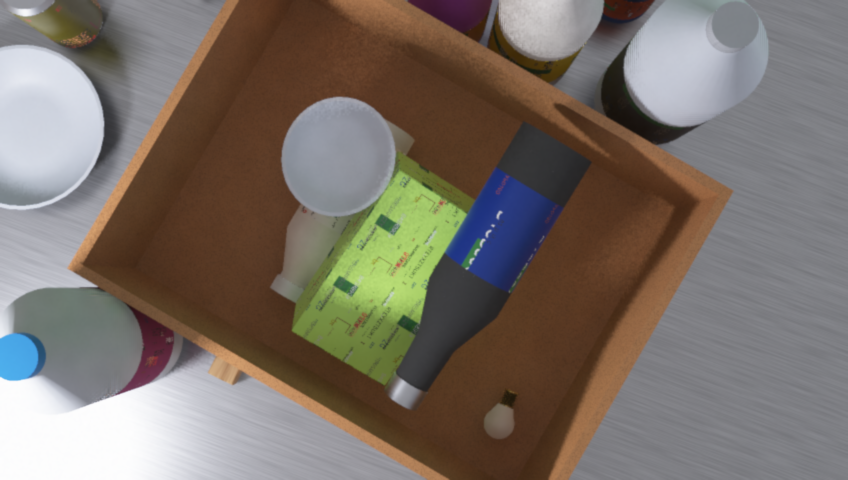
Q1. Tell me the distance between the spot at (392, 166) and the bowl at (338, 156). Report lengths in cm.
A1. Straight line: 5.5 cm.

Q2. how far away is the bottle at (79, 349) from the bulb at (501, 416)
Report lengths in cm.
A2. 38.5 cm or so.

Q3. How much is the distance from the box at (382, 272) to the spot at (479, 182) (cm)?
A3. approx 16.2 cm

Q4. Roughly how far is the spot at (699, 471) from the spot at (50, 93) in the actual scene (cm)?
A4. Looks like 66.4 cm.

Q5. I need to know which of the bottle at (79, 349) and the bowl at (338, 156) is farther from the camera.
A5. That would be the bowl.

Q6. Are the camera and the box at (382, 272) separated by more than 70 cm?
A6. Yes

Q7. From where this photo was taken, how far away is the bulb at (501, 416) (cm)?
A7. Looks like 102.8 cm.

